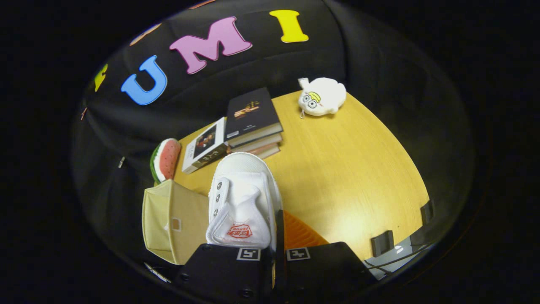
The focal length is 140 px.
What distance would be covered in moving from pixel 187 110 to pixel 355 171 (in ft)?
2.950

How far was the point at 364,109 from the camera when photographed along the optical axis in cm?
42.5

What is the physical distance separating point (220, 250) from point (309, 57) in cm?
90.3

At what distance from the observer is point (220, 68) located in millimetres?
525

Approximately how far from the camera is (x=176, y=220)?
0.229 metres

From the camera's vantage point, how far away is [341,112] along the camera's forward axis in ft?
1.475

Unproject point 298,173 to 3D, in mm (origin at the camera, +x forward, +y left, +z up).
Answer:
(375, -66, -50)

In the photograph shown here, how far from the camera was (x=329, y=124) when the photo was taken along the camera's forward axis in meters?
0.438

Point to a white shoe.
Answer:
[244, 198]

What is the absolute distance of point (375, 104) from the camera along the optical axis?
668 mm

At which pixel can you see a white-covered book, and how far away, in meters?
(205, 145), 0.478 meters

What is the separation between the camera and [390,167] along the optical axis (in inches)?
11.24

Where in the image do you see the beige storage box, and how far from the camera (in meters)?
(168, 219), 0.210 meters

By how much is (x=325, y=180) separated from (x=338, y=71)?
836mm

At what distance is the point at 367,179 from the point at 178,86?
951 millimetres

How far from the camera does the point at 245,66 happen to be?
1.818ft

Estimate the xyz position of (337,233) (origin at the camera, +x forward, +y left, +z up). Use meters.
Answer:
(0.250, -0.147, -0.202)

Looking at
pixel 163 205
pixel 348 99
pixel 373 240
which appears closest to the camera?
pixel 373 240

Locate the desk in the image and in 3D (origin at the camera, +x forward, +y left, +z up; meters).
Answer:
[350, 169], at (0.330, -0.203, -0.036)

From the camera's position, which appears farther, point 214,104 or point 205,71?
point 214,104

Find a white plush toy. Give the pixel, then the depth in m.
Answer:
(321, 97), 0.409 m

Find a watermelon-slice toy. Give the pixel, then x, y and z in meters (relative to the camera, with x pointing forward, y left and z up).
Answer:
(165,159), at (0.520, 0.527, -0.011)

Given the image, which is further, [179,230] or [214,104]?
[214,104]
